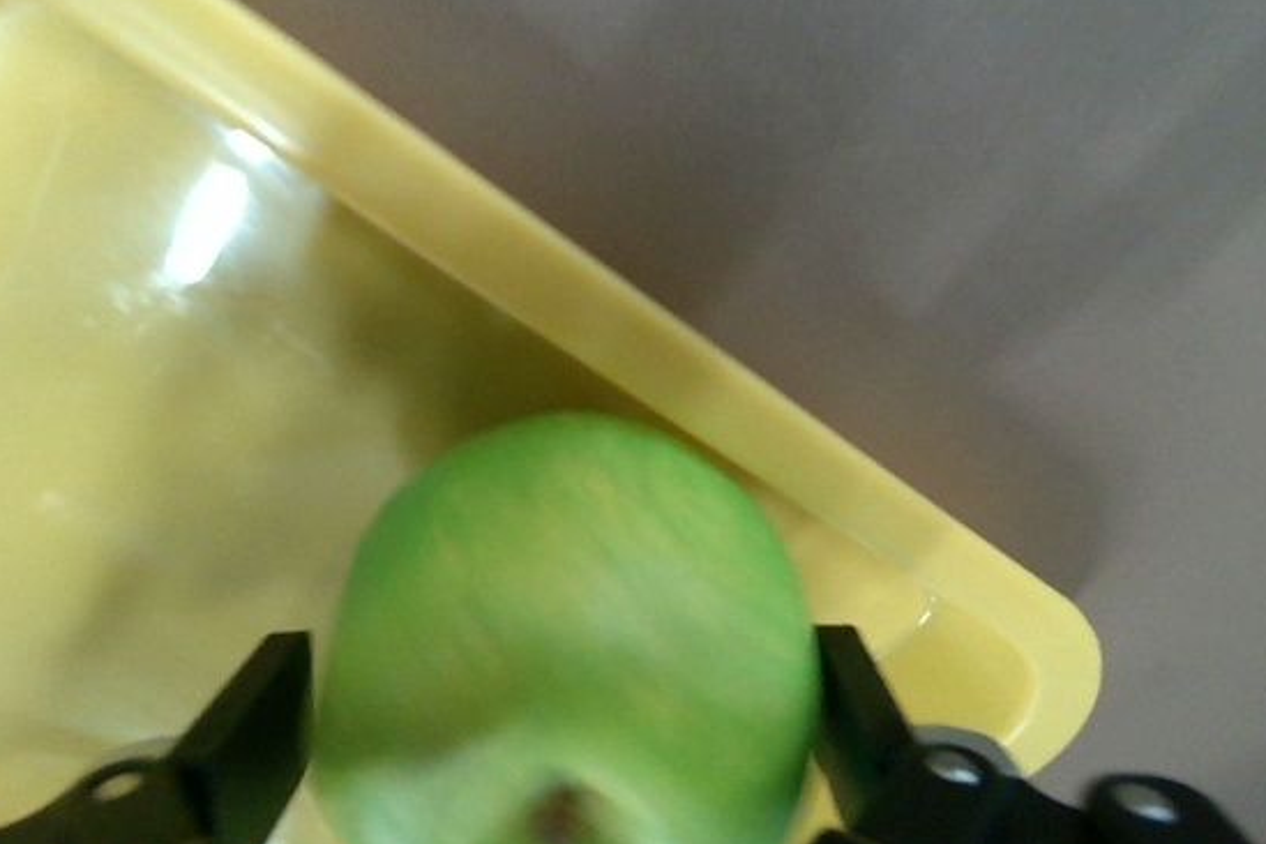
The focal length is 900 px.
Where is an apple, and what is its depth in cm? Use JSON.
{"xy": [573, 577], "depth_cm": 11.8}
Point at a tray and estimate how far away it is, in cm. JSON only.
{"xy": [573, 321], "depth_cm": 12.6}
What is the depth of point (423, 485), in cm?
13.5
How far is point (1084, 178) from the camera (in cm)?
15.4
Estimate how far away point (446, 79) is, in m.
0.138
